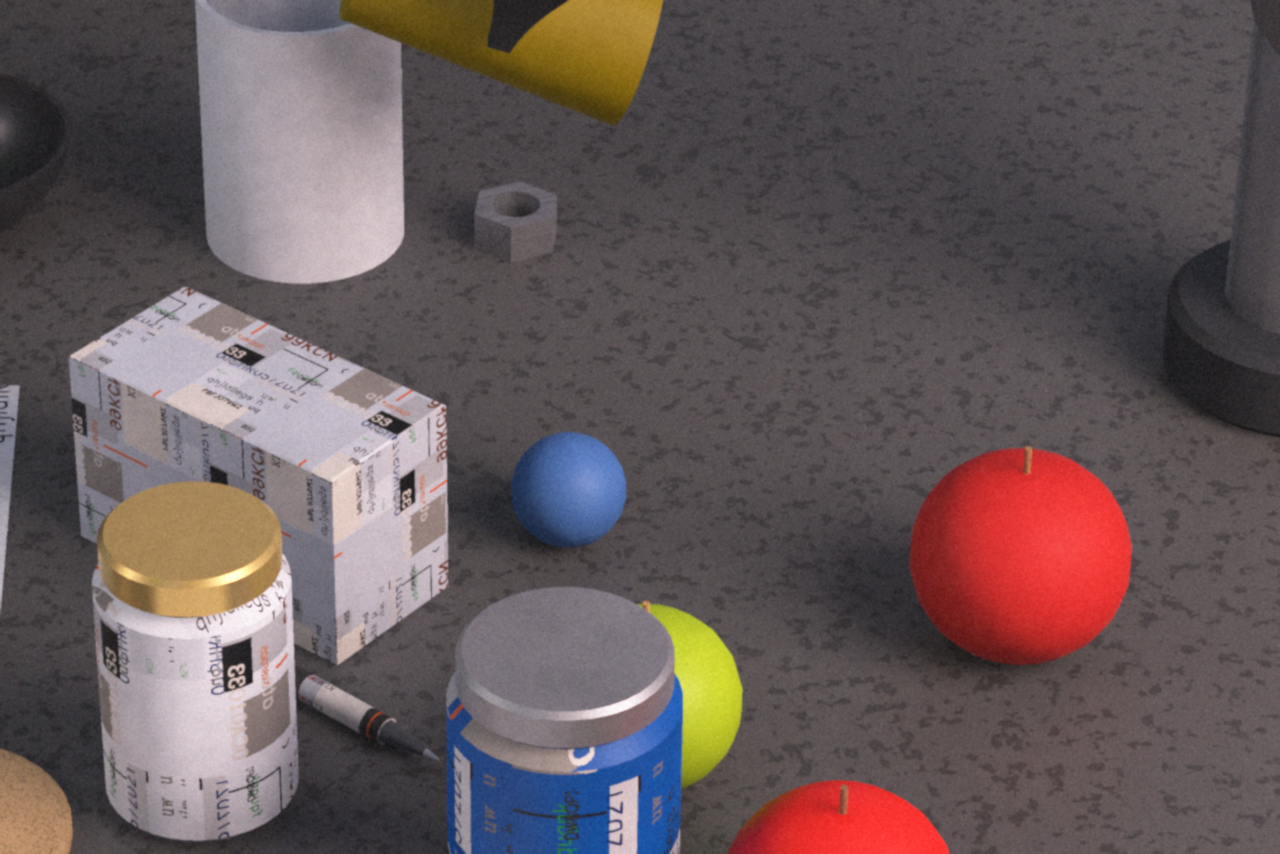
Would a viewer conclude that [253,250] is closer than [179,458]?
No

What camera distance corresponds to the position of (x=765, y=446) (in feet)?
5.554

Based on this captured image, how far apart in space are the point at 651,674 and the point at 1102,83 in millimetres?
620

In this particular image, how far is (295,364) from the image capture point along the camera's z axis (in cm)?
158.8

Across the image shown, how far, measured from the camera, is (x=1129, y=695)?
1.566 m

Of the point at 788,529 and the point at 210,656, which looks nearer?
the point at 210,656

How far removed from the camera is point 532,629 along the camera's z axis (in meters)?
1.410

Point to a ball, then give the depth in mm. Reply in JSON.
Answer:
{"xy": [568, 489], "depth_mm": 1608}

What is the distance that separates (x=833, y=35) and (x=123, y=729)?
0.624 metres

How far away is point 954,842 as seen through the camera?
1.496 m

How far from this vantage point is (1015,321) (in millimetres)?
1770

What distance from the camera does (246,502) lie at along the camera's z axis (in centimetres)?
146.5

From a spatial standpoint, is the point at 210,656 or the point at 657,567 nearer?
the point at 210,656

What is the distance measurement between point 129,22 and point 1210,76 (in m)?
0.481

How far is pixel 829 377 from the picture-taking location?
1.734 m

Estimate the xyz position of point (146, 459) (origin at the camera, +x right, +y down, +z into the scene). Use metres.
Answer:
(-0.178, 0.012, 1.590)

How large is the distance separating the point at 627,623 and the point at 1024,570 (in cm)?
18.4

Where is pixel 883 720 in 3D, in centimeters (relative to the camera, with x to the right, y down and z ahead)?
(8.6, 10.4, 155.2)
